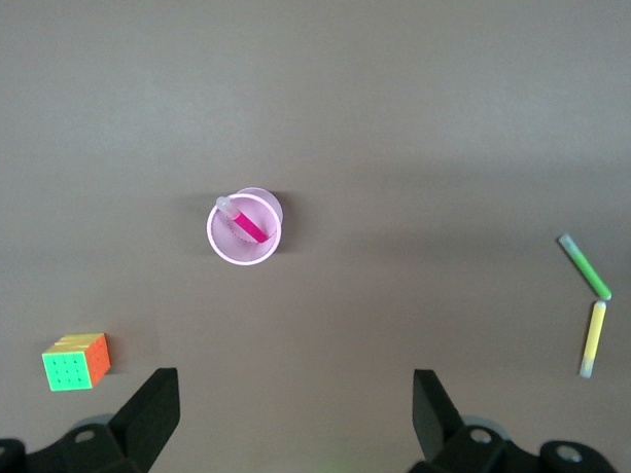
depth of point 421,74
Report lengths in centimetres. Tell me briefly. Maybe 54.4 cm.
Guess how far the pink cup located at 228,250 is from the lens. Report lengths in centimetres. Tell me briefly. 52.3 cm, roughly.
How far away does the colour cube located at 77,360 sit from the point where this was shot (centimetres)? Tell me briefly. Looks like 56.8 cm.
Work out which of point 565,45 and point 250,374 is closer to the camera. Tell me briefly. point 565,45
